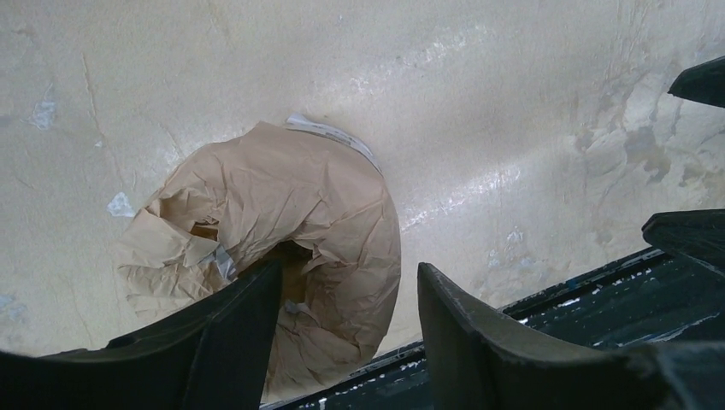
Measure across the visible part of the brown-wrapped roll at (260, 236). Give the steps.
Actual span ≈ 9.5 cm
Endpoints: (172, 174), (388, 325)
Span in the image = √((388 - 172)² + (325 - 174)²) = 264 px
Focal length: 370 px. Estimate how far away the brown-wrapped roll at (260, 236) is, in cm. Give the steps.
Distance from the camera = focal length · actual span / span in the image = 370 · 9.5 / 264 = 13.3 cm
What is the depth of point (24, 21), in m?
0.215
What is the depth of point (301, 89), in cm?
24.1
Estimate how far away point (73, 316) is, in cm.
25.8
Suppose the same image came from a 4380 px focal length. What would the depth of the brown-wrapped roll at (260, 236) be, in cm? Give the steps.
Distance from the camera = focal length · actual span / span in the image = 4380 · 9.5 / 264 = 157.6 cm
